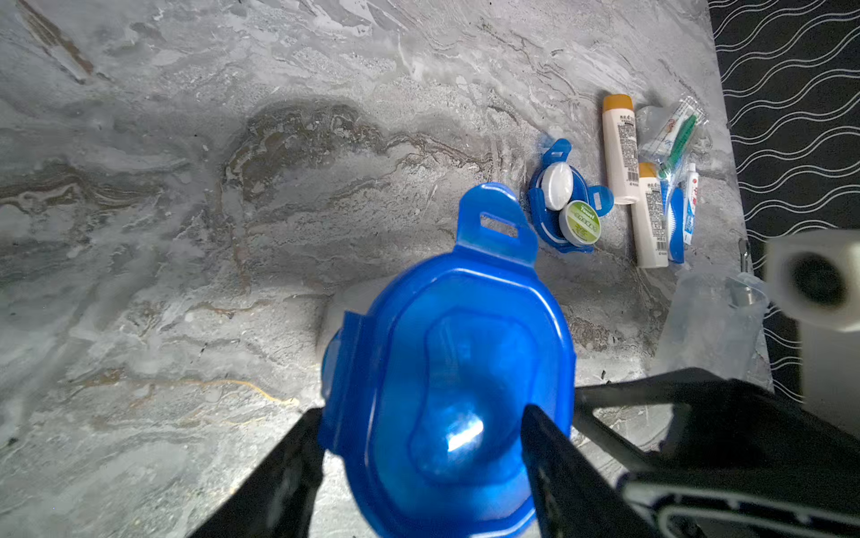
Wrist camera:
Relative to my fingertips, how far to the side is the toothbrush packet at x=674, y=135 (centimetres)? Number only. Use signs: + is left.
-30.3
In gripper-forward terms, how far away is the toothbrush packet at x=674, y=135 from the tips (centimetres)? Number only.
32.0
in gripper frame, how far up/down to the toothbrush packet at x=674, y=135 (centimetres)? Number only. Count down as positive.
-4.5
